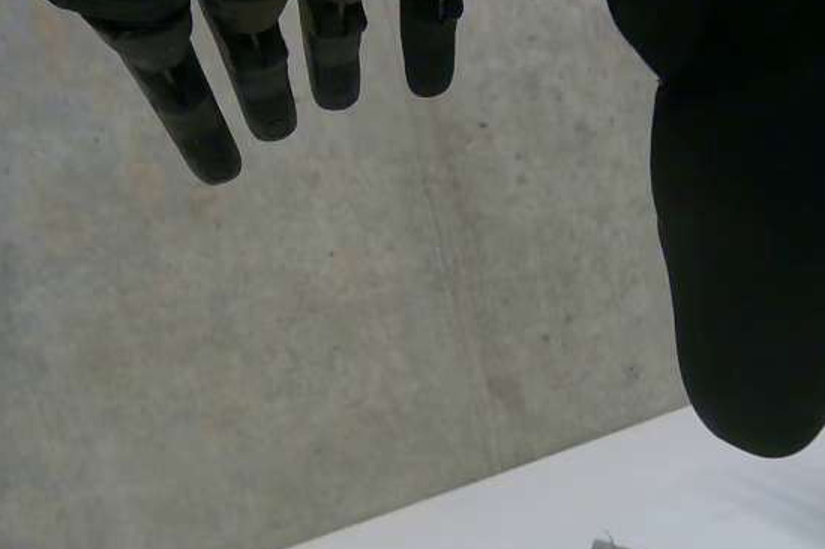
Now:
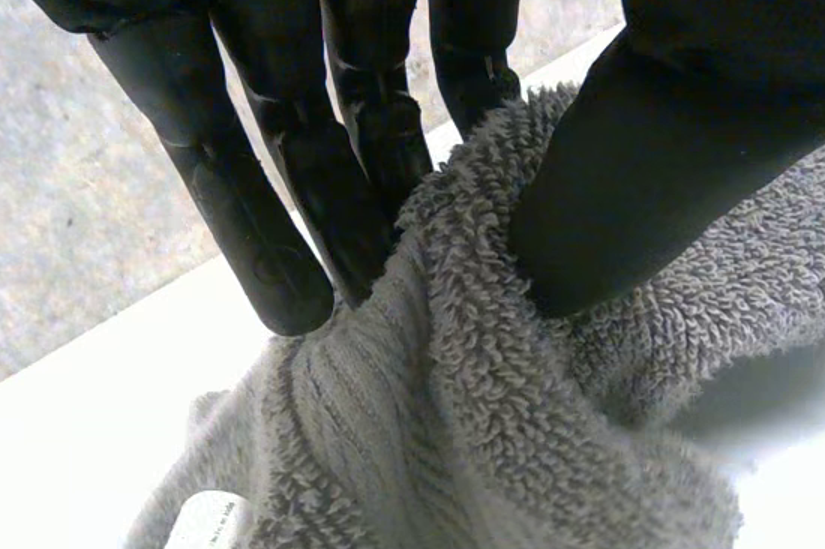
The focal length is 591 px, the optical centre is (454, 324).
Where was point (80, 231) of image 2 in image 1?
[322, 460]
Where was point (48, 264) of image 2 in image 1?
[290, 482]
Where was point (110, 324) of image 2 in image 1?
[318, 544]
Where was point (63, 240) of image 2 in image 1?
[308, 465]
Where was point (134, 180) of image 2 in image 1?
[376, 428]
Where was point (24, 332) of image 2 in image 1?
[253, 532]
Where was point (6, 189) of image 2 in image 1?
[284, 419]
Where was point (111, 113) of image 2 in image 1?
[378, 374]
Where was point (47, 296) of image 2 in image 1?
[280, 507]
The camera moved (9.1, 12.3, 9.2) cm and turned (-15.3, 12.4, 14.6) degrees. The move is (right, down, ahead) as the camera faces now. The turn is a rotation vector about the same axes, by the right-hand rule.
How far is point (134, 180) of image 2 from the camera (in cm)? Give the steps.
In image 1: (376, 428)
Lens distortion: small
Corrected for the turn = (376, 428) rotated by (15.3, -12.4, -14.6) degrees = (253, 305)
Parallax in y = 305 - 180 = 125 px
Pixels from centre = 305 - 324 = -19 px
Depth = (focal length · move down - pixels from centre · move ahead) / parallax = (591 · 12.3 - (-19) · 9.2) / 125 = (7269.3 - (-174.8)) / 125 = 7444.1 / 125 = 59.6 cm
